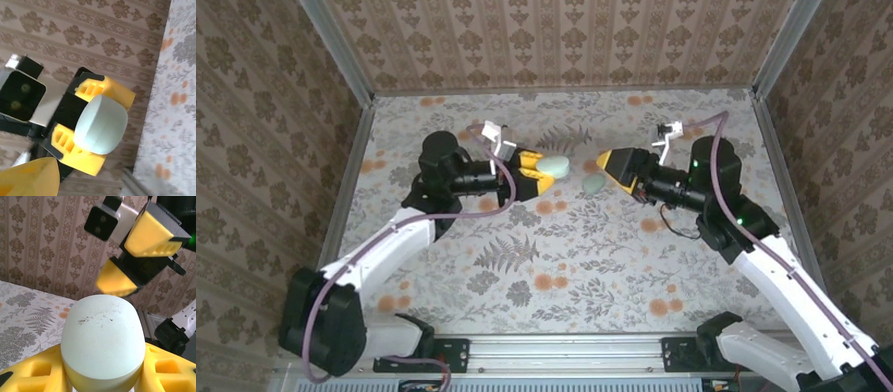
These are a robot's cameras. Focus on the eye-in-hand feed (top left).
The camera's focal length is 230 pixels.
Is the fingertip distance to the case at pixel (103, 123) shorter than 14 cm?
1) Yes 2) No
1)
